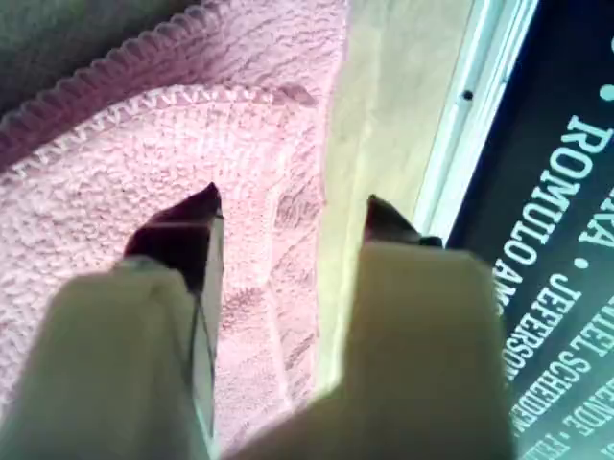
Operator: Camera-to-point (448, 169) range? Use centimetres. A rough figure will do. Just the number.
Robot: 31
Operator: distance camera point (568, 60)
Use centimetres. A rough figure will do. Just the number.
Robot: 29
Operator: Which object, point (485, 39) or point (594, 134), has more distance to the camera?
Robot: point (594, 134)
